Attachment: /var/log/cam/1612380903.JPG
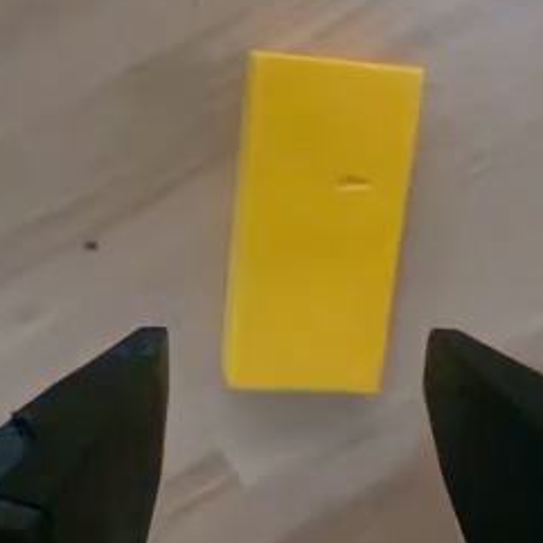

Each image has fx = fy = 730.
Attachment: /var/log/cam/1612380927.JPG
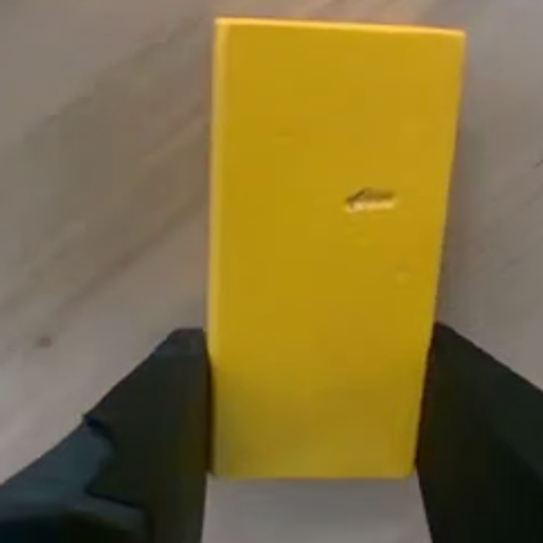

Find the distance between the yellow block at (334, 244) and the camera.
8.9 cm
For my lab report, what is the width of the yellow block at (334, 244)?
2.8 cm
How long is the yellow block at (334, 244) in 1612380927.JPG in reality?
5.8 cm
